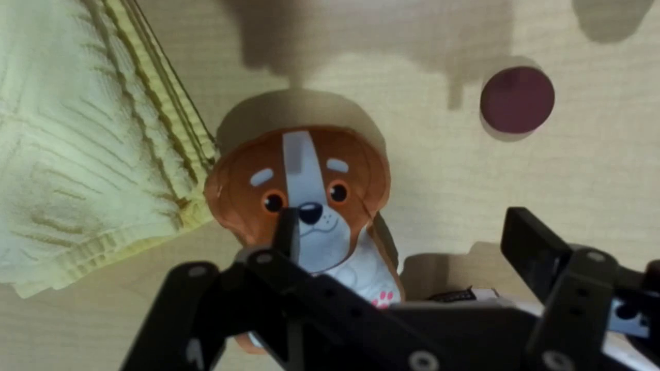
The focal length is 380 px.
Estimate how far from the lens the spot at 297,276 is.
A. 20.6 cm
B. 10.6 cm
Answer:
B
Nearer to camera: the spot at 518,131, or the spot at 340,296?
A. the spot at 518,131
B. the spot at 340,296
Answer:
B
Give me the range from the camera to the spot at 525,156.
A. 24.4 cm
B. 35.3 cm
Answer:
A
Next, the distance between the spot at 53,283 and the spot at 297,276.
A. 2.2 cm
B. 9.7 cm
C. 4.7 cm
D. 20.1 cm
Answer:
D
From this vantage point, how far off is the spot at 118,175?
A. 22.4 cm
B. 12.2 cm
C. 6.6 cm
Answer:
A
Estimate the distance from the camera to the spot at 33,182.
A. 15.3 cm
B. 21.5 cm
Answer:
B
What's the depth of the spot at 53,283 in this frame?
A. 36.9 cm
B. 22.8 cm
Answer:
B
